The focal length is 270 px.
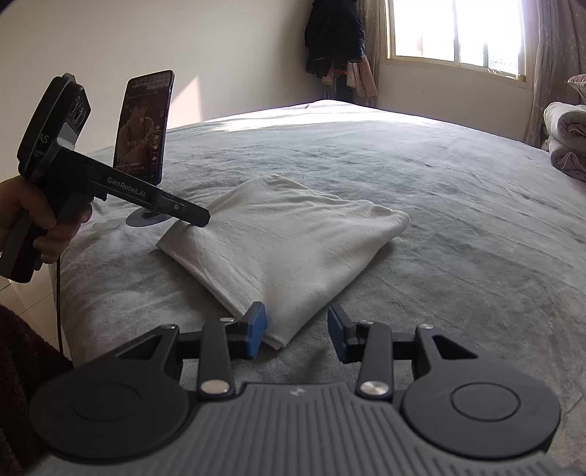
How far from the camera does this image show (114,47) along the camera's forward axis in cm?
104.7

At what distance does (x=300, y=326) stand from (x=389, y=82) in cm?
284.3

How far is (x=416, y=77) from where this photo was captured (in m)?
2.084

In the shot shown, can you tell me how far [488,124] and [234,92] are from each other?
2.223m

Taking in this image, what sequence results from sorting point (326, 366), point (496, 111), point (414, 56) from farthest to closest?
point (414, 56), point (496, 111), point (326, 366)

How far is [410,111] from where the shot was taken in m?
2.275

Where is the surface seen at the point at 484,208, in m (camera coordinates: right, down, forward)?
(0.278, -0.050, 0.327)

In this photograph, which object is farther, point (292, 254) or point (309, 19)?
point (309, 19)

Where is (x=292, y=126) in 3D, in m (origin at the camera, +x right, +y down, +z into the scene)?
(-0.010, -0.396, 0.871)

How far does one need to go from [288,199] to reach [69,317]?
0.252 metres

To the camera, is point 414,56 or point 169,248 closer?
point 169,248

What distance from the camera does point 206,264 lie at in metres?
0.211

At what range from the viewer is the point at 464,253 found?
0.776ft

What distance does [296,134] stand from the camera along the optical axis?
0.728m

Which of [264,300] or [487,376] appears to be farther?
[264,300]

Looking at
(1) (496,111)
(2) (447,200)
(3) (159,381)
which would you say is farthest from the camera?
(1) (496,111)

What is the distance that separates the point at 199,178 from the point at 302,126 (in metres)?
0.564

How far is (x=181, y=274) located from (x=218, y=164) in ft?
1.086

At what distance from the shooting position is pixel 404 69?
211.2cm

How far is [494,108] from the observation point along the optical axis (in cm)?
172.5

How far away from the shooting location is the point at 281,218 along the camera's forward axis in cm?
26.4

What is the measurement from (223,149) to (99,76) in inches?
52.37

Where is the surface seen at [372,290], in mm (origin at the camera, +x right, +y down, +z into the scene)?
(58, 36, 198)
